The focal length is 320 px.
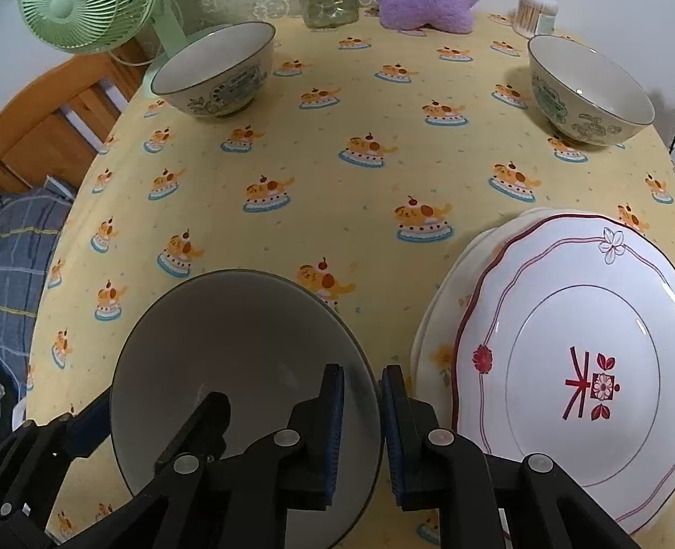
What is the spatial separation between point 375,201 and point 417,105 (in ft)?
0.378

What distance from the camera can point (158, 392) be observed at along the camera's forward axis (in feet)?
0.447

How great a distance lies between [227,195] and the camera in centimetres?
24.4

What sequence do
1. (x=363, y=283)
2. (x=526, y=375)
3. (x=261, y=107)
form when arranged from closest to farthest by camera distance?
(x=526, y=375) < (x=363, y=283) < (x=261, y=107)

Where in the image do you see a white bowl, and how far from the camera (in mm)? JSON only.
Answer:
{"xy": [237, 348], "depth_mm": 148}

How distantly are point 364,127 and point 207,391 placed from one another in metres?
0.227

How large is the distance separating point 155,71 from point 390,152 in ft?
1.270

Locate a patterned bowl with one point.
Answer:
[216, 72]

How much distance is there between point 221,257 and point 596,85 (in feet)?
1.218

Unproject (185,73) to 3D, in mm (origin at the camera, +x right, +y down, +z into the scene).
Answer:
(-161, -211, 266)

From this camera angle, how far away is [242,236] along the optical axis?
22.6 cm

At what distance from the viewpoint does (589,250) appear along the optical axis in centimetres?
13.6

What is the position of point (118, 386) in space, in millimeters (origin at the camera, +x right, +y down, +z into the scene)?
(-106, 51, 122)

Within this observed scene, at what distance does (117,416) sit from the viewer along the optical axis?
116 mm

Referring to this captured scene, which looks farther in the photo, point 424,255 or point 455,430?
point 424,255

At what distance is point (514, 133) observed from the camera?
23.0 cm

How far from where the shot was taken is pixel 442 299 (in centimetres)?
14.6

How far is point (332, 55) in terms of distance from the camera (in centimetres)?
30.8

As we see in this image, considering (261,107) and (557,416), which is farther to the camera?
(261,107)
